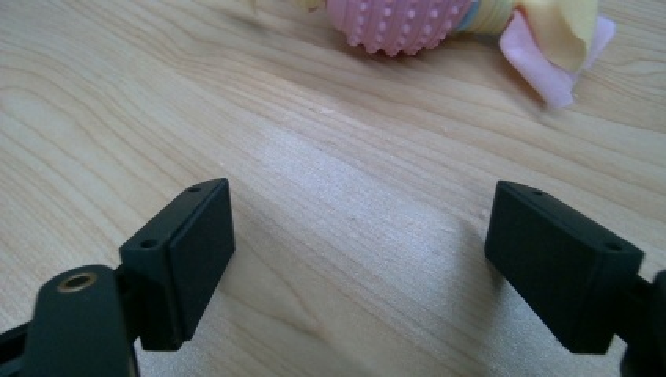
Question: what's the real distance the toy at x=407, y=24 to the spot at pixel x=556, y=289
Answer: Approximately 8.9 centimeters.

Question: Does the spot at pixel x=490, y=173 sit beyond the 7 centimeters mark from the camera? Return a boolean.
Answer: True

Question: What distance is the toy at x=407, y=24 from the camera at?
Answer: 11.1 centimeters.

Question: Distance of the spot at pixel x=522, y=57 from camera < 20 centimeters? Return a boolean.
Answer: True

